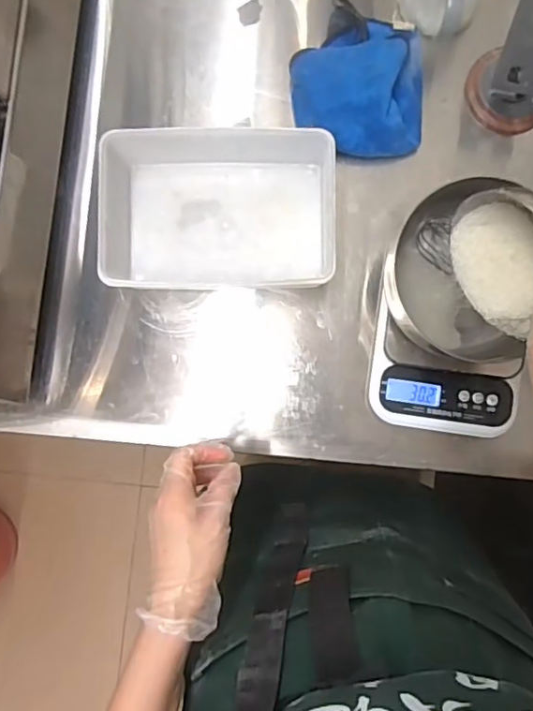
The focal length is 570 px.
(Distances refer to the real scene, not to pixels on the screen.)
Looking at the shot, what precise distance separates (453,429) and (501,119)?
1.085 feet

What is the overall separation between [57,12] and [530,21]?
0.51 metres

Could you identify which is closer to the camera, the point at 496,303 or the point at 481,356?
the point at 496,303

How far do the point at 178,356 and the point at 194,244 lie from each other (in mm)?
118

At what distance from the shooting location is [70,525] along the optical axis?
137.8cm

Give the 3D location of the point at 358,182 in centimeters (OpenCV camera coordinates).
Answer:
(9.8, -18.4, 59.4)

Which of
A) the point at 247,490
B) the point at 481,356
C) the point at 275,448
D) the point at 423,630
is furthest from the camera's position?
the point at 247,490

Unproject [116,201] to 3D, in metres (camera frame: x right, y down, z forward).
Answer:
(-0.145, -0.151, 0.565)

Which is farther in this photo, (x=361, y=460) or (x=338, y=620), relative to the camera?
(x=361, y=460)

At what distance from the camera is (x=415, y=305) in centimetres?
55.4

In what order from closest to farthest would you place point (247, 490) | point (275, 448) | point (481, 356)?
point (481, 356) < point (275, 448) < point (247, 490)

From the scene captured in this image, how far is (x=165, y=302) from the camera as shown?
60.3 centimetres

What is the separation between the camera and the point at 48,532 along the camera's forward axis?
137.4 cm

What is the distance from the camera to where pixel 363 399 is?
1.957 ft

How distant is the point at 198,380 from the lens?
23.62 inches

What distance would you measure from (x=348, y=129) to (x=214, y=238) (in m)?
0.18

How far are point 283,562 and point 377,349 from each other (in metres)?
0.22

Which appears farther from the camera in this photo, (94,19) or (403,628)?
(94,19)

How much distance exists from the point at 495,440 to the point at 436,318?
0.502 feet

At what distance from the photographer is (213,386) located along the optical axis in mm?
600

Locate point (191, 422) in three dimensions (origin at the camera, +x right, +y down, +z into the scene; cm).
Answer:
(-7.5, 6.8, 59.8)

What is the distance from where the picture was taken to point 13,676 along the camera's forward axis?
4.608 feet

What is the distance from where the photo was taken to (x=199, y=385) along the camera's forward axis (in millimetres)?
600
